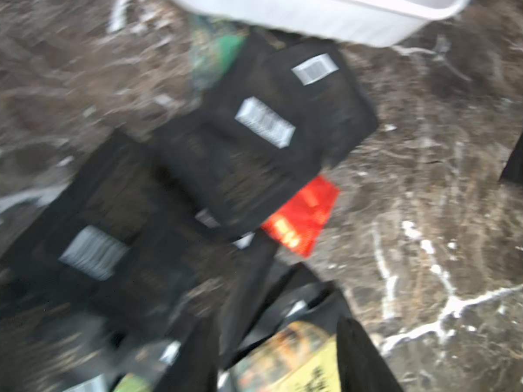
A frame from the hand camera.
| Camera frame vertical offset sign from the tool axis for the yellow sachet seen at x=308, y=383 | Down. |
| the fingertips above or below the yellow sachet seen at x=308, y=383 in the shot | Above. |
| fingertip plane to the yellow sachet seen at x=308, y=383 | 4.0cm. |
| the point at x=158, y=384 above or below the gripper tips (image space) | Below. |
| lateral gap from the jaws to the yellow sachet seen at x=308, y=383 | 1.4cm right. |
